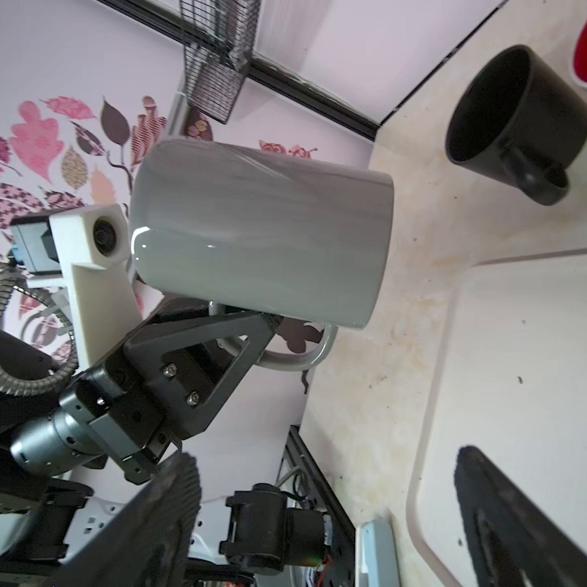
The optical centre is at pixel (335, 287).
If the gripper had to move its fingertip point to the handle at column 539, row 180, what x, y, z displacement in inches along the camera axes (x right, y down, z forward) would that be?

5.9, -4.5, 5.2

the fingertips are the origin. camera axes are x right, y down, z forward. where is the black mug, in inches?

5.5, -6.0, 5.4

